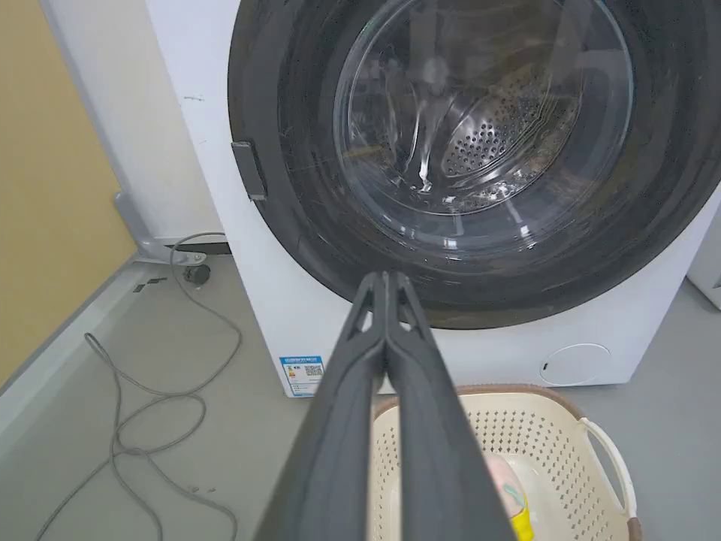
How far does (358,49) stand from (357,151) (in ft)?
0.342

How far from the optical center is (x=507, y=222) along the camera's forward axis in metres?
0.458

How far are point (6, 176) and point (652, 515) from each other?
1247 mm

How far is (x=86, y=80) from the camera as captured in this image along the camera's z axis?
858 mm

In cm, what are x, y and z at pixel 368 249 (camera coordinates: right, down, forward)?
(0.8, -2.6, 44.4)

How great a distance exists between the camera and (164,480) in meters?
0.626

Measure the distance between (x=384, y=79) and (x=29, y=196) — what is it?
32.09 inches

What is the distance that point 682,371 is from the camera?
2.065 ft

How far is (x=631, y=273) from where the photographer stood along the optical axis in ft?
1.302

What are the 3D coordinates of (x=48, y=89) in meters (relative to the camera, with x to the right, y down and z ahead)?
(-0.668, -0.387, 0.793)

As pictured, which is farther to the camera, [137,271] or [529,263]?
[137,271]

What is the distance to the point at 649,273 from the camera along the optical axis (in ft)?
1.484

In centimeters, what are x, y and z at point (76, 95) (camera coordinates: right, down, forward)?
(-65.4, -40.2, 85.4)

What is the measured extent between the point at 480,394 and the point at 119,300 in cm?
98.6

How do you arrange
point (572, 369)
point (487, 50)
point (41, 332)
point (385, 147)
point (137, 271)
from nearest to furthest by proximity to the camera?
point (487, 50) < point (385, 147) < point (572, 369) < point (41, 332) < point (137, 271)

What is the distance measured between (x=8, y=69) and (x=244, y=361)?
0.735 m

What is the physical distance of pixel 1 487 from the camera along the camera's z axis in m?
0.652

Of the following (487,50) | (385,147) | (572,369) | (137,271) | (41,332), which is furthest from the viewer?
(137,271)

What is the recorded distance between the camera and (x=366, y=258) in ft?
1.458

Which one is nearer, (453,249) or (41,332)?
(453,249)

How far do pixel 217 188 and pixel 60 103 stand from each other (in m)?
0.697

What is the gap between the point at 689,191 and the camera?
33.4 cm
